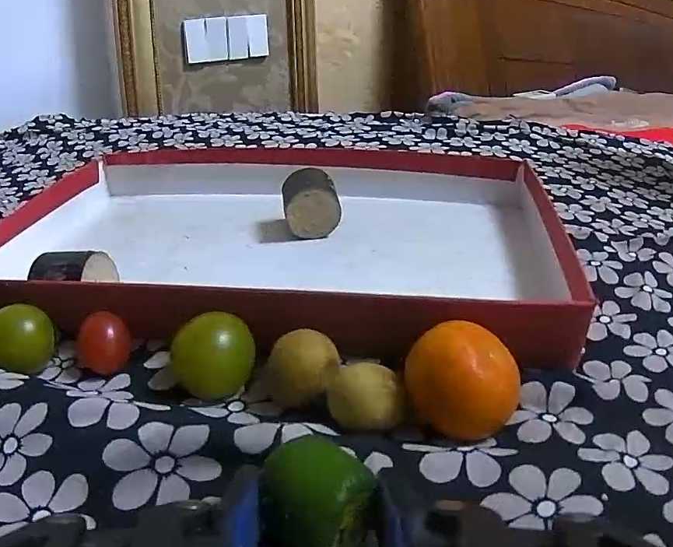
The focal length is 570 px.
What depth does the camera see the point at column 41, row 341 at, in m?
From where the picture was taken, the point at column 41, row 341 is about 0.233 meters away.

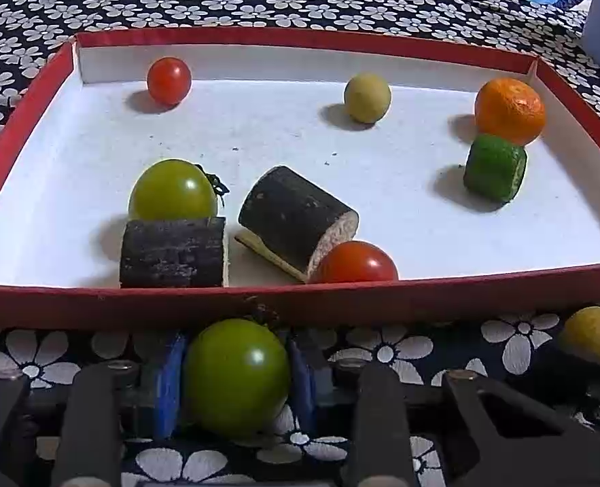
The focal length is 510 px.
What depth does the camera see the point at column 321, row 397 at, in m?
From where the picture was taken, the point at column 321, row 397 is about 0.105 meters away.

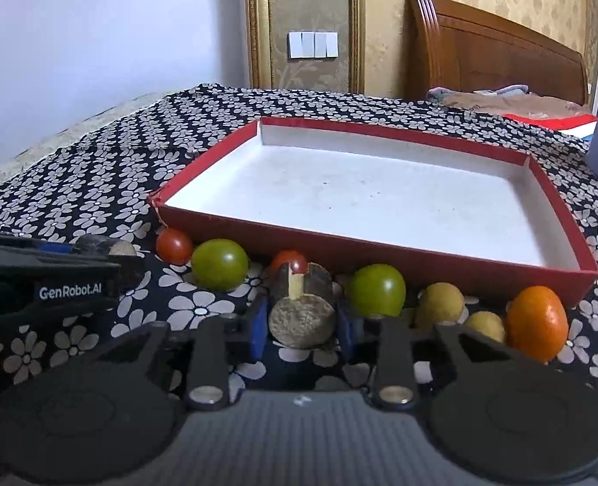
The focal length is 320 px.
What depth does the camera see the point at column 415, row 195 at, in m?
From where the picture was taken, the point at column 415, row 195 is about 0.276 meters away.

